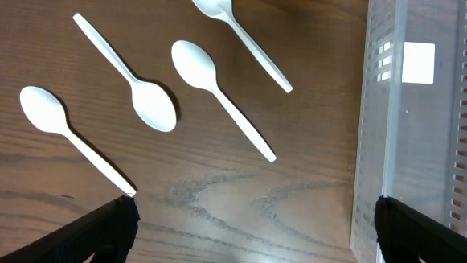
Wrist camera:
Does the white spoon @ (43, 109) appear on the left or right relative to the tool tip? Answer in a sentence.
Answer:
The white spoon @ (43, 109) is positioned to the gripper's left.
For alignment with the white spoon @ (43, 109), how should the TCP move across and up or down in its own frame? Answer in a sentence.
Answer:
The in-plane displacement from the gripper axis to the white spoon @ (43, 109) amounts to 0.230 meters to the left and 0.044 meters down.
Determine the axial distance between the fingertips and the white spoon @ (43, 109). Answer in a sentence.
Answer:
In the pointing direction, the distance still to close between the jaws and the white spoon @ (43, 109) is 0.187 meters.
